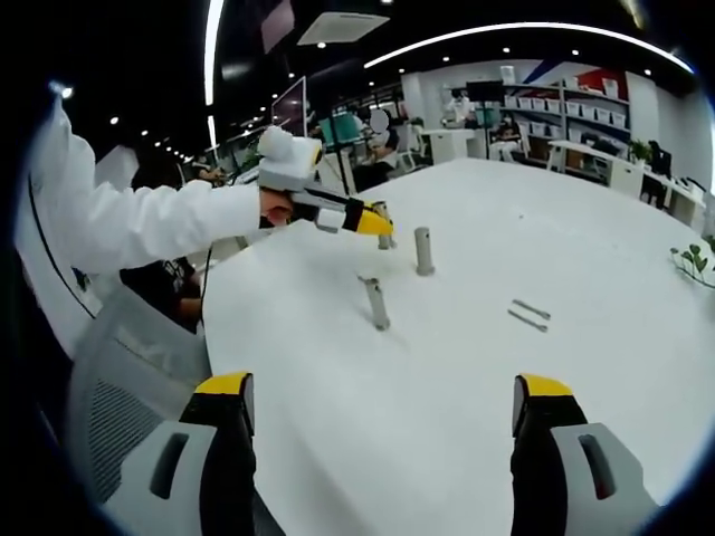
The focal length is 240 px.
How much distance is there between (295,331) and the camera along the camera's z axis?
0.920ft

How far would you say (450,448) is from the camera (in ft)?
0.46

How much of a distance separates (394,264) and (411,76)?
19.425 feet

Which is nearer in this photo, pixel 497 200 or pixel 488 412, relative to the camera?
pixel 488 412

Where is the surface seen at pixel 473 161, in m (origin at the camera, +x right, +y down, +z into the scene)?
(0.452, -0.502, 0.909)

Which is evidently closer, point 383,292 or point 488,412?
point 488,412

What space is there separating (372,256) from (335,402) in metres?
0.25

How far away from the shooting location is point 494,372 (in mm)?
184

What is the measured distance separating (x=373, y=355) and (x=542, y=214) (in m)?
0.46

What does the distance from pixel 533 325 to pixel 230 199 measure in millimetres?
377

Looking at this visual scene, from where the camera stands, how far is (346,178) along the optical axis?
2.05 m

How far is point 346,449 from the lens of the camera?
6.09 inches

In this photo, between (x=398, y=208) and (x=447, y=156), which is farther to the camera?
(x=447, y=156)

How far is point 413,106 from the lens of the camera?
4493 mm

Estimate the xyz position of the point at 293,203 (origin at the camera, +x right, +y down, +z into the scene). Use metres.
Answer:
(-0.092, -0.083, 0.264)

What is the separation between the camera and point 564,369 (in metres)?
0.16

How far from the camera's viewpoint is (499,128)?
3.29 m
